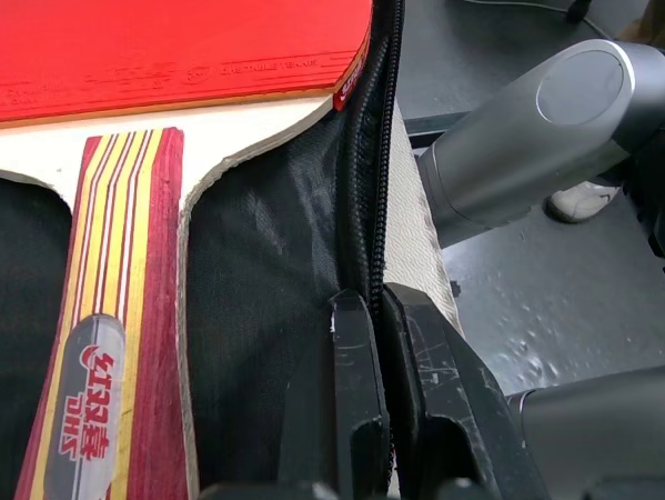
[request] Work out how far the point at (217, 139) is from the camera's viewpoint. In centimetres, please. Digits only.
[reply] 12.1
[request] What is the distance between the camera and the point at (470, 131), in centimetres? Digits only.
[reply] 33.9
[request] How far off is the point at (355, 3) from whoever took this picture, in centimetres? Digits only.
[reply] 14.3
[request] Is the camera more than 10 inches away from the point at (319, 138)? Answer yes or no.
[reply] no
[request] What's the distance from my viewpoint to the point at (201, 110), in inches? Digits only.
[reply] 5.0
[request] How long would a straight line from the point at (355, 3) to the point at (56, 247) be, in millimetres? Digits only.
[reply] 118
